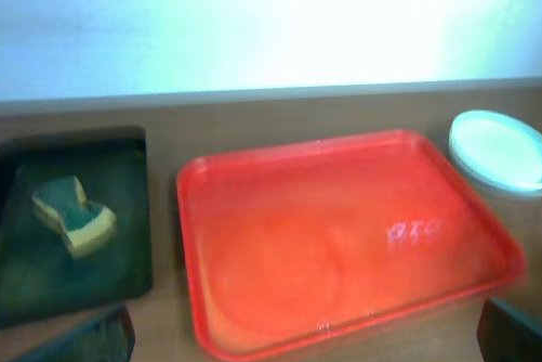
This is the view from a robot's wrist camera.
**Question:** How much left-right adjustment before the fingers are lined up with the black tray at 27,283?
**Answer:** Close to 299 millimeters to the left.

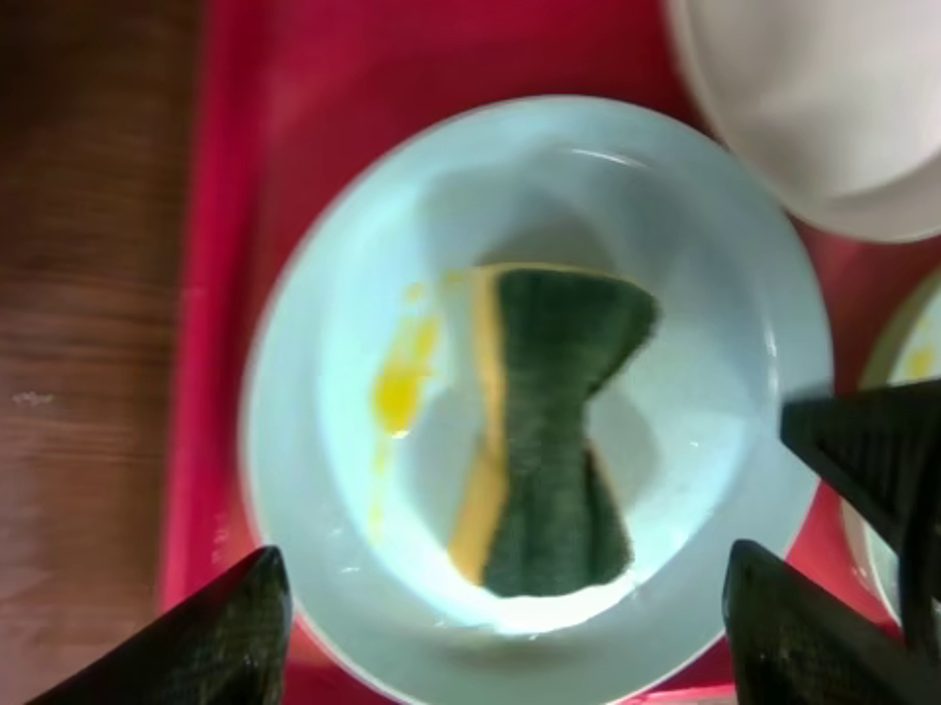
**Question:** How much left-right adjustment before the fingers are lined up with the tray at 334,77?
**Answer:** Close to 48 millimeters to the left.

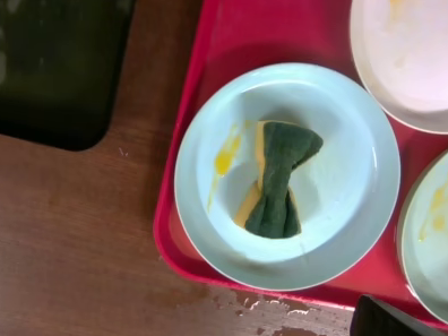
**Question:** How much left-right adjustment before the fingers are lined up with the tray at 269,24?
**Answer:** Close to 78 millimeters to the right.

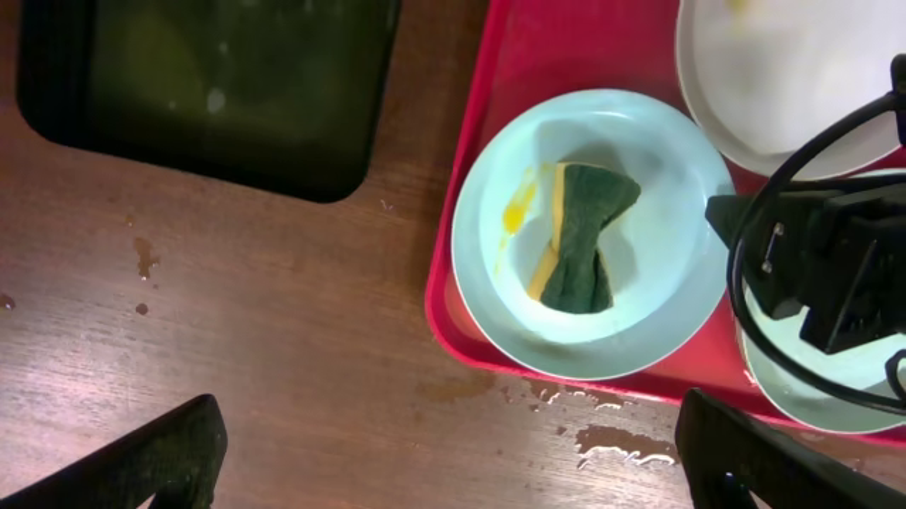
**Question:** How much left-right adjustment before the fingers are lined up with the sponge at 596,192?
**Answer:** Close to 88 millimeters to the right.

